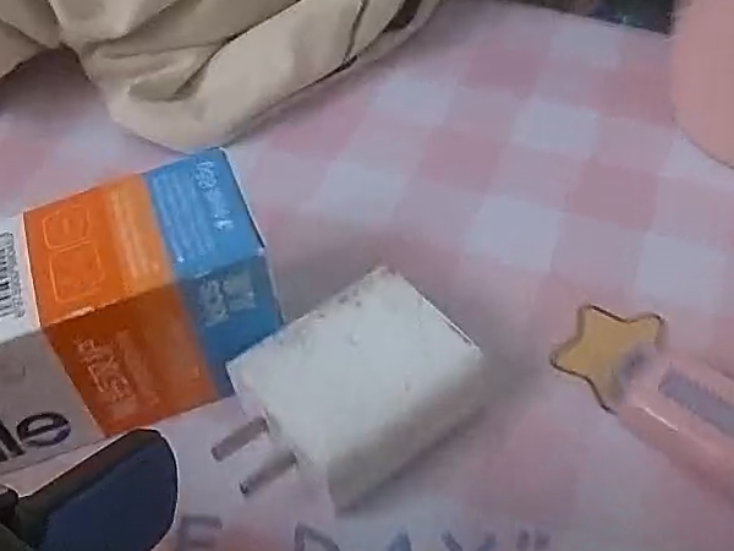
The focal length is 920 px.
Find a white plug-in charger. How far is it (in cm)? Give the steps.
Location: (362, 381)
Endpoints: (291, 323), (395, 473)
Apparent size = sqrt((395 - 291)**2 + (473 - 323)**2) = 183 px
Real size ~ 4.5 cm
Distance from the camera = focal length * real size / apparent size = 920 * 4.5 / 183 = 22.6 cm
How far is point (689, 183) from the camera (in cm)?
29.9
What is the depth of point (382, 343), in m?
0.225
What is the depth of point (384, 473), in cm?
22.0
